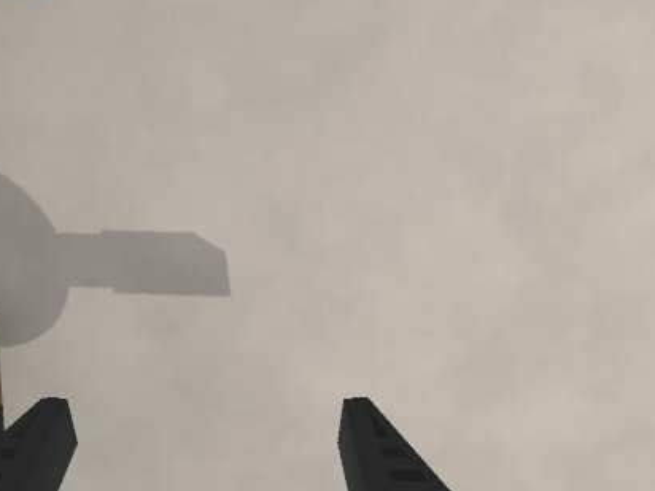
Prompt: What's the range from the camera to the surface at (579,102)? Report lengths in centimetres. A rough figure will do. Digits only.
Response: 17

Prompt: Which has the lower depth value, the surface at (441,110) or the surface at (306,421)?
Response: surface at (441,110)

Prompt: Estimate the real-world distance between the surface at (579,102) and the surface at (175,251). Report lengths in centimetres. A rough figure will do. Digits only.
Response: 16

